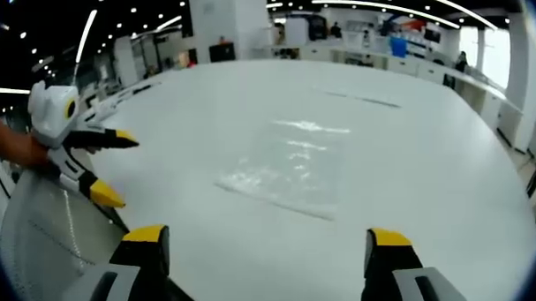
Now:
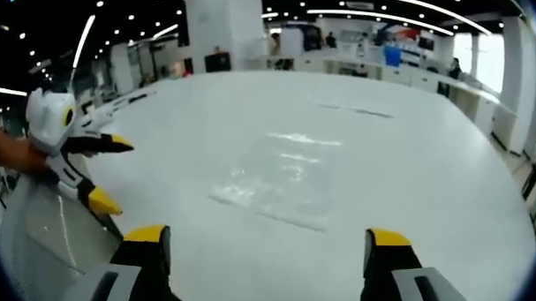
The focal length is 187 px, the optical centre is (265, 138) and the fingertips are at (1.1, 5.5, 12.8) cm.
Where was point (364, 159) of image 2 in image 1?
[371, 147]
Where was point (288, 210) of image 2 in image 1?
[294, 199]
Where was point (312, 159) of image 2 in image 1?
[319, 147]
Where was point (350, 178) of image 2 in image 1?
[357, 167]
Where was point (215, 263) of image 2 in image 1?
[220, 253]
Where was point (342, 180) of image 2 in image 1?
[349, 168]
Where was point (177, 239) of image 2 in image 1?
[181, 229]
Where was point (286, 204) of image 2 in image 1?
[293, 192]
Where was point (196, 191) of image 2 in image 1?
[201, 180]
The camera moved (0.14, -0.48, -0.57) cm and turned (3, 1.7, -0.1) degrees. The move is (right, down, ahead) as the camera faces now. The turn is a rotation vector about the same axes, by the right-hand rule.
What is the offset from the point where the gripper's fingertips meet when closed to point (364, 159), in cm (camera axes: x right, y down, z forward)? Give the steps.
Same point in image 1: (371, 147)
Lens distortion: too large to triangulate
Estimated depth ≈ 30.6 cm
Right of the camera ≈ 18.1 cm
Down from the camera ≈ 3.8 cm
From the fingertips = (right, down, depth) - fingertips = (18.1, 3.8, 30.6) - (1.1, 5.5, 12.8) = (17.0, -1.7, 17.8) cm
Between the fingers? no
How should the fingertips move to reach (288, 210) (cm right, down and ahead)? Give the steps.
Same point in image 1: (294, 199)
Lens distortion: small
With the camera's turn undone = (294, 199) rotated by (-3, -1.7, 0.1) degrees = (289, 210)
Parallax in x = 289 - 288 = 1 px, too small to triangulate
Estimated depth ≈ 22.8 cm
Right of the camera ≈ 3.0 cm
Down from the camera ≈ 9.3 cm
From the fingertips = (right, down, depth) - fingertips = (3.0, 9.3, 22.8) - (1.1, 5.5, 12.8) = (1.9, 3.8, 10.0) cm
Between the fingers? no
